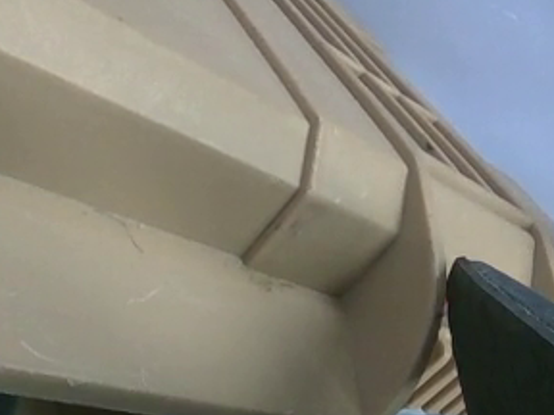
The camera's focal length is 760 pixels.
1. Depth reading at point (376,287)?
~0.153m
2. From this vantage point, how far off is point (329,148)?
~0.142m
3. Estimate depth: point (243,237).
~0.139m
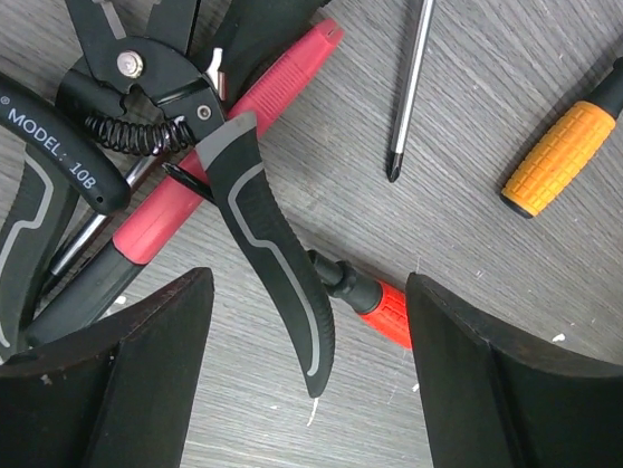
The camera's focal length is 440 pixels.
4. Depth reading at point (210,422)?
~0.235m
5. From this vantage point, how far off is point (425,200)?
~0.203m
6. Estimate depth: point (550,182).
~0.193m
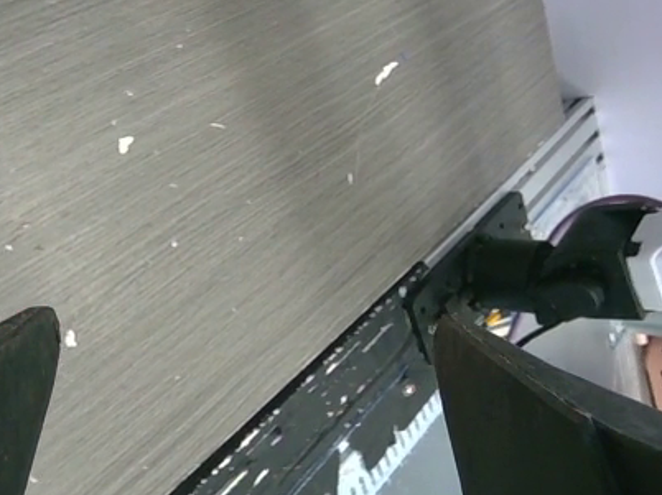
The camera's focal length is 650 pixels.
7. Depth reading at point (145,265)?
~0.348m
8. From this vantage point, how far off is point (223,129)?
~0.384m
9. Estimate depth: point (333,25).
~0.452m
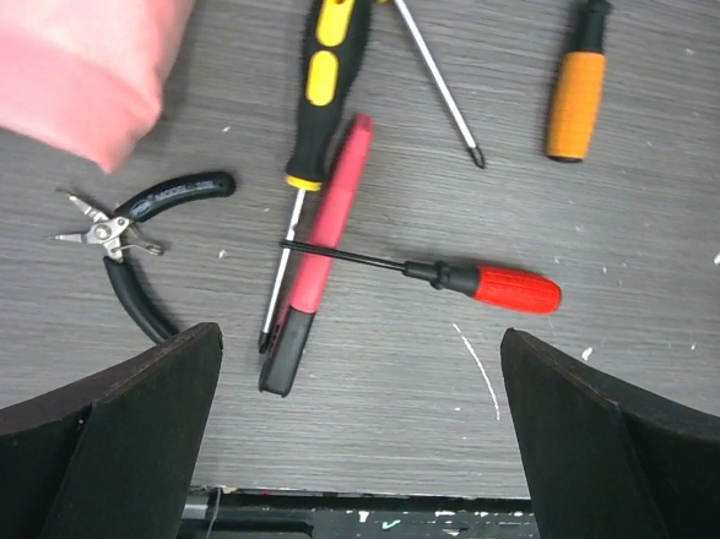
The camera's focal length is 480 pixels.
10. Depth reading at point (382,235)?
~0.271m
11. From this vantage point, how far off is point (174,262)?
~0.260m
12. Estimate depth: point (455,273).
~0.259m
